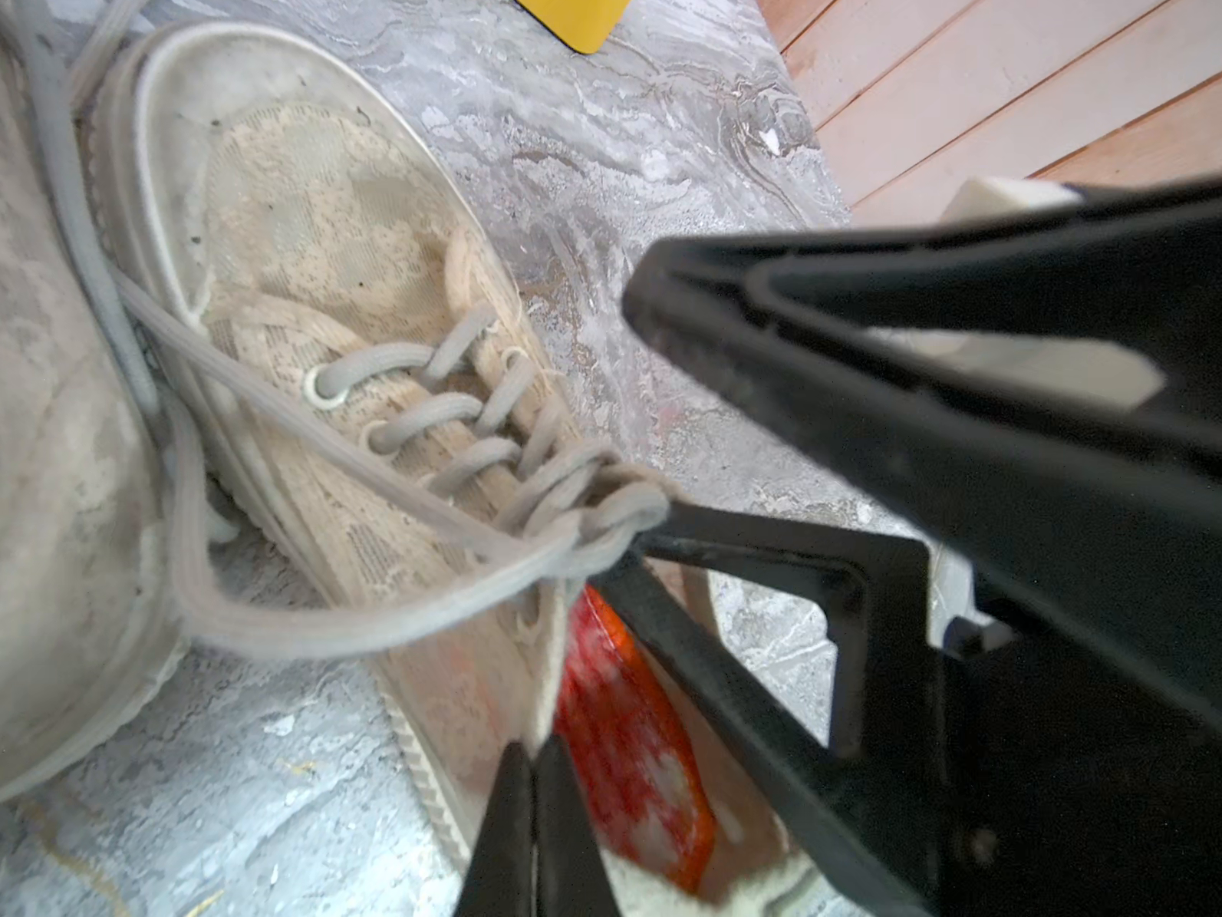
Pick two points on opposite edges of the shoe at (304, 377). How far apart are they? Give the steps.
Actual size ≈ 15.4 cm
Edge pixels: (108, 73), (539, 741)
Size in the image = √((539 - 108)² + (741 - 73)²) = 795 px
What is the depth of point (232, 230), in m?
0.121
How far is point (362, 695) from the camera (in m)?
0.149
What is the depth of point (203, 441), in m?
0.111
